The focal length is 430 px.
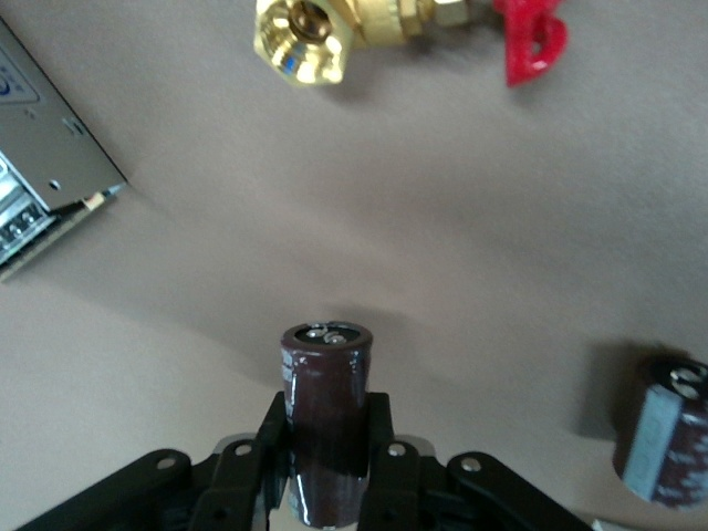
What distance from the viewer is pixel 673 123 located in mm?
129

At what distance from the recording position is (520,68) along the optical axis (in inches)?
3.81

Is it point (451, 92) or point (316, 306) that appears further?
point (316, 306)

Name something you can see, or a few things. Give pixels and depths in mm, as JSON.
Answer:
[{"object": "dark brown capacitor", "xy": [326, 399], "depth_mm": 134}]

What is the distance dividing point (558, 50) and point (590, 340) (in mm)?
110

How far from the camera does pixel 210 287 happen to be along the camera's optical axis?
0.183 metres

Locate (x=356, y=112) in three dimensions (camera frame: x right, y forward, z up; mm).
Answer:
(0, 144, 53)

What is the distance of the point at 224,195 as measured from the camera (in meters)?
0.165

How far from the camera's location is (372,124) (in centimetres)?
14.5

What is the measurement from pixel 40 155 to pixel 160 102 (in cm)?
4.3

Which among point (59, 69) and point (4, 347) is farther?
point (4, 347)

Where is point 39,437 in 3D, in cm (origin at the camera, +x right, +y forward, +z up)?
(-18.6, 24.8, -9.8)

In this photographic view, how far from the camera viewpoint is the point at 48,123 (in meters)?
0.150

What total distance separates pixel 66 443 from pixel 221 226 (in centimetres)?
18.0

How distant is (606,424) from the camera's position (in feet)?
0.582

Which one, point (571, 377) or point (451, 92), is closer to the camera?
point (451, 92)

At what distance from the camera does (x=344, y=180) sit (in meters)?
0.154

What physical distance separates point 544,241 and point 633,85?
54 millimetres
